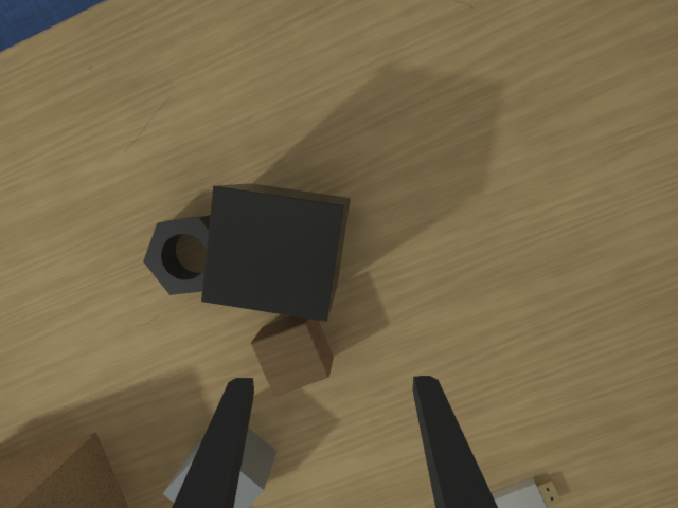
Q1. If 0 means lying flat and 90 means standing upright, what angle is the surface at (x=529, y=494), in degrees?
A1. 1

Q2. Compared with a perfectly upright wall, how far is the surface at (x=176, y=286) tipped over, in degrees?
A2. 90

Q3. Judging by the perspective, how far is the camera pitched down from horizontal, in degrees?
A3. 81

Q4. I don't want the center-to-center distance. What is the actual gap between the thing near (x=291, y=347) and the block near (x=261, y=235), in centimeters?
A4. 1.4

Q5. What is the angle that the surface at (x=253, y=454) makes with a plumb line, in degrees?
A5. 0

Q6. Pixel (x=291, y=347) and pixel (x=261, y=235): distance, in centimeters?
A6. 7.3

